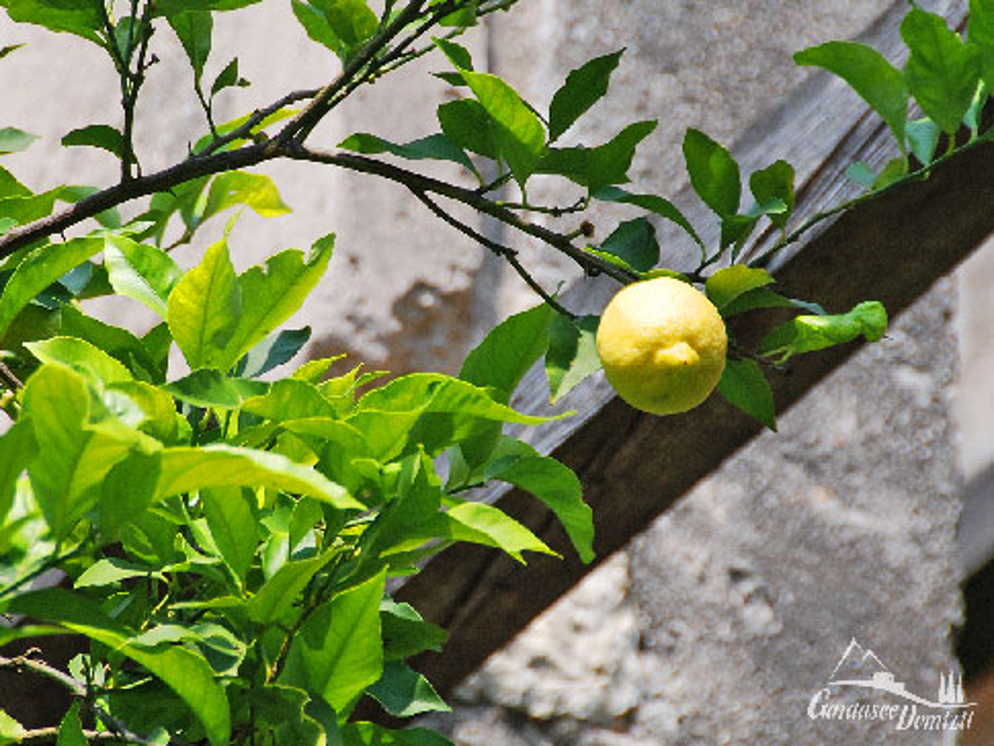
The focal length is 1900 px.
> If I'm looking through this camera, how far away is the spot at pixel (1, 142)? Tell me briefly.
Depth: 1.308 m.
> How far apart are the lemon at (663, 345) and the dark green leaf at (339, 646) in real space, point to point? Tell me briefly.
Looks like 0.226 m.
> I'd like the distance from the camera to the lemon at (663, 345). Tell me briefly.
0.979 m or so.
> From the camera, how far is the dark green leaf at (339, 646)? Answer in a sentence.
I'd estimate 0.928 m.
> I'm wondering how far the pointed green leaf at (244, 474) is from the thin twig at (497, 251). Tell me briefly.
Estimated: 0.315 m.
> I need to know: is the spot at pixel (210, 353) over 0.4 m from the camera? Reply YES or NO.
YES
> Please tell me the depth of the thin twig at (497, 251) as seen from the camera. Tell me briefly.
Roughly 1.064 m.
